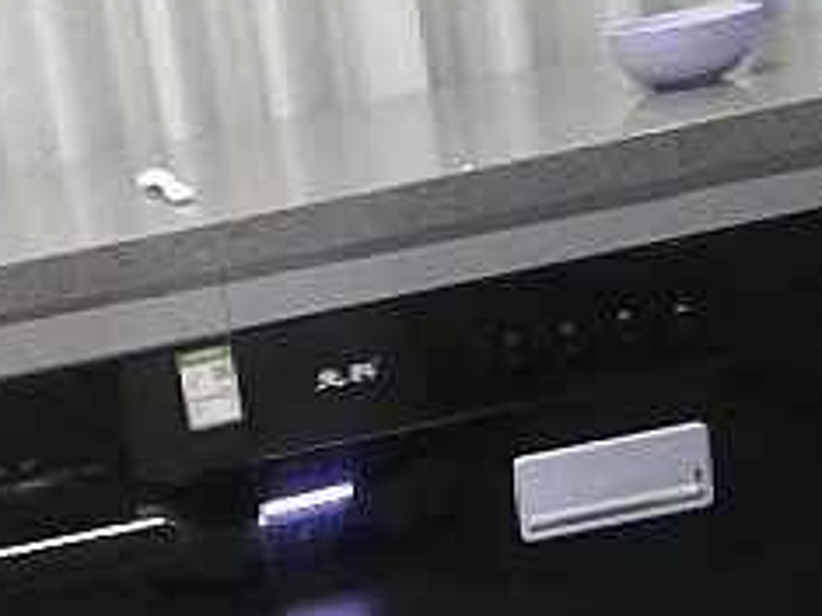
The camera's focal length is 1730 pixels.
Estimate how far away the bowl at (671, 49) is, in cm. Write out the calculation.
Real size ≈ 12.4 cm
Edge pixels: (615, 59), (753, 36)
Apparent size = sqrt((753 - 615)^2 + (59 - 36)^2) = 140 px
Distance = focal length * real size / apparent size = 1730 * 12.4 / 140 = 153.2 cm
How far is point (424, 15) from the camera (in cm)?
196.0
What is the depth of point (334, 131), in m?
1.754
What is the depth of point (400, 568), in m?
1.486
